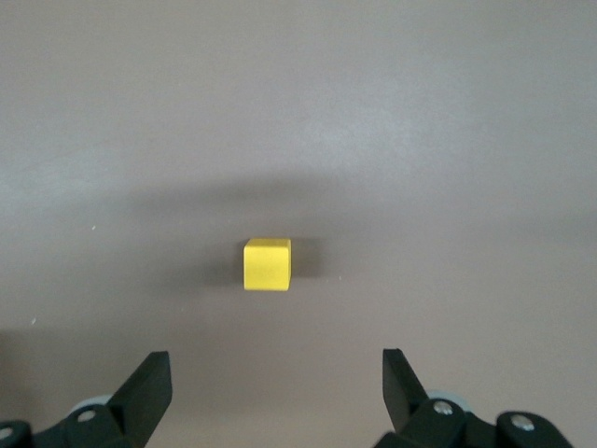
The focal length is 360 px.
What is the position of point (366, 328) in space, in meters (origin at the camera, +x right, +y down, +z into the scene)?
(0.083, 0.131, 0.459)

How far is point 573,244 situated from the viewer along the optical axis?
43.4 cm

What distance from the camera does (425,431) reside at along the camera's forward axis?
9.4cm

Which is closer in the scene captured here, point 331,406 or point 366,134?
point 366,134

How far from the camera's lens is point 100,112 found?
424mm

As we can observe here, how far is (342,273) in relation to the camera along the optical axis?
0.448 m

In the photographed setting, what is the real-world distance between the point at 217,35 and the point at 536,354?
0.553m

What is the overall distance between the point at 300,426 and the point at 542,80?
520 mm

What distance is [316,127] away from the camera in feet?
1.378

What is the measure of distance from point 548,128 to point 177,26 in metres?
0.441

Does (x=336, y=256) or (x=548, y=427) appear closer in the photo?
(x=548, y=427)

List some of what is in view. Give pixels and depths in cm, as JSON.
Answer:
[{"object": "block", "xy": [267, 265], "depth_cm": 39.9}]

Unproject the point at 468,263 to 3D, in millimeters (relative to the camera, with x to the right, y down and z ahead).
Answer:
(206, 47, 442)

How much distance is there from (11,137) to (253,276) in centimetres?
33.9

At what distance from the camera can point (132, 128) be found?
0.426 m

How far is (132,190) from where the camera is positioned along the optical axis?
0.438 m

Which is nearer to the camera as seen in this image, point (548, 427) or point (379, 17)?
point (548, 427)

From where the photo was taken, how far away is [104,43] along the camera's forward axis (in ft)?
1.349
